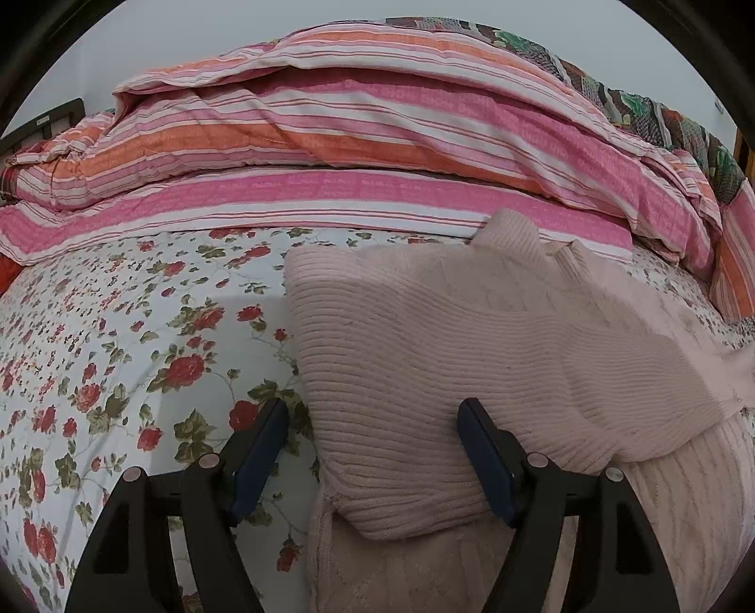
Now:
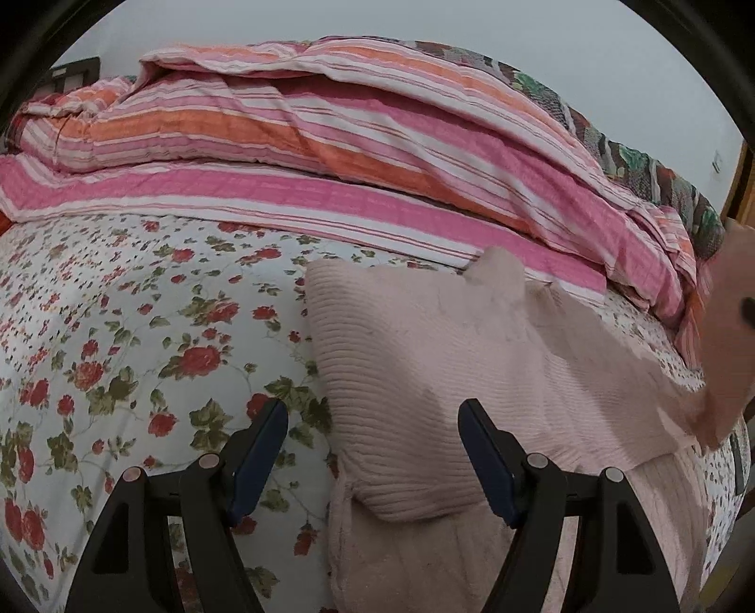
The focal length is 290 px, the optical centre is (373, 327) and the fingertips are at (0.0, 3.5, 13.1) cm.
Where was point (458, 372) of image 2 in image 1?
[463, 356]
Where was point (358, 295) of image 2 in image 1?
[337, 282]
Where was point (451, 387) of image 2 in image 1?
[454, 374]
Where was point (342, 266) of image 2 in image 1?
[321, 252]
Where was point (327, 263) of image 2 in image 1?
[304, 251]
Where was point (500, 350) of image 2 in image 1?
[514, 323]
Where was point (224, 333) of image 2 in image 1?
[208, 339]
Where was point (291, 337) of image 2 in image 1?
[276, 336]
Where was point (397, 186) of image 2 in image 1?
[392, 164]
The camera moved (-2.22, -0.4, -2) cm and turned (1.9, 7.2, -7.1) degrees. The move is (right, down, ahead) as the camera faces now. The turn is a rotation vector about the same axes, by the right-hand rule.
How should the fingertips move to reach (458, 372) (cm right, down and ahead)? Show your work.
Match in image 1: (463, 356)
Lens distortion: small
Corrected for the turn = (463, 356) rotated by (-1.9, -7.2, 7.1) degrees = (420, 373)
Disparity in x = 420 - 458 = -38 px
Pixels from centre = 420 - 373 = 47 px
Depth = (focal length * move right - pixels from centre * move ahead) / disparity = (290 * (-2.22) - 47 * (-2)) / (-38) = (-643.8 - (-94)) / (-38) = -549.8 / (-38) = 14.5 cm
Right of the camera: about 4.5 cm
Down from the camera: about 2.3 cm
Offset = (right, down, depth) - fingertips = (4.5, 2.3, 14.5) - (0.0, 3.5, 13.1) = (4.5, -1.2, 1.4) cm
Is that point where the fingertips would close? no
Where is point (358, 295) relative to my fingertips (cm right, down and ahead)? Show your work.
Match in image 1: (337, 282)
Lens distortion: small
Corrected for the turn = (337, 282) rotated by (-1.9, -7.2, 7.1) degrees = (305, 284)
Disparity in x = 305 - 358 = -53 px
Pixels from centre = 305 - 373 = -68 px
Depth = (focal length * move right - pixels from centre * move ahead) / disparity = (290 * (-2.22) - (-68) * (-2)) / (-53) = (-643.8 - 136) / (-53) = -779.8 / (-53) = 14.7 cm
Right of the camera = (x - centre x) * depth / focal length = (358 - 373) * 14.7 / 290 = -0.8 cm
Down from the camera = (y - centre y) * depth / focal length = (295 - 327) * 14.7 / 290 = -1.6 cm
Offset = (right, down, depth) - fingertips = (-0.8, -1.6, 14.7) - (0.0, 3.5, 13.1) = (-0.8, -5.1, 1.6) cm
Is that point where the fingertips would close? no
